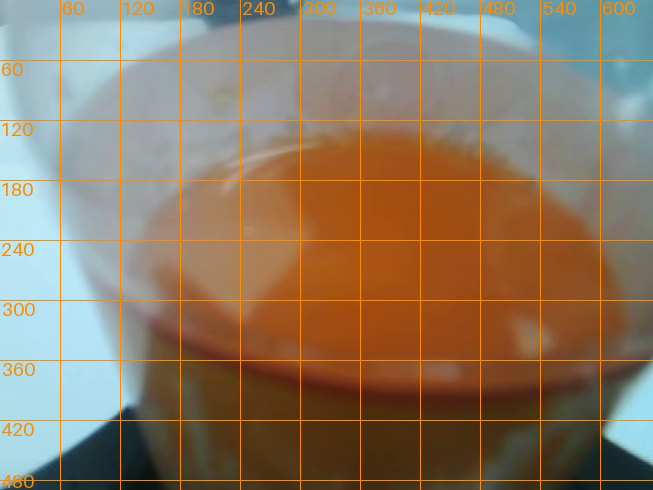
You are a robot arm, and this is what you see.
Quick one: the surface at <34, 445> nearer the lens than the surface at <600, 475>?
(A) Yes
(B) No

(B) No

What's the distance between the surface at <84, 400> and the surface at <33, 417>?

18 millimetres

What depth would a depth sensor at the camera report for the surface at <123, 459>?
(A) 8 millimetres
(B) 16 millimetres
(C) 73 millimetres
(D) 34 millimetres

(C) 73 millimetres

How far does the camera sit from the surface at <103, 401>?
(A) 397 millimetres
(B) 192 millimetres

(B) 192 millimetres

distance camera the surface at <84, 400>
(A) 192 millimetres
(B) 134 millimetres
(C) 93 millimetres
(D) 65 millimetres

(A) 192 millimetres

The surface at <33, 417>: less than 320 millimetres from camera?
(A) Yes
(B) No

(A) Yes

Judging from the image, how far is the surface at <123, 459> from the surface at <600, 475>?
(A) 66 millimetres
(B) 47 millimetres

(A) 66 millimetres

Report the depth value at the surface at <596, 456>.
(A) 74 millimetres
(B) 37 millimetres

(A) 74 millimetres

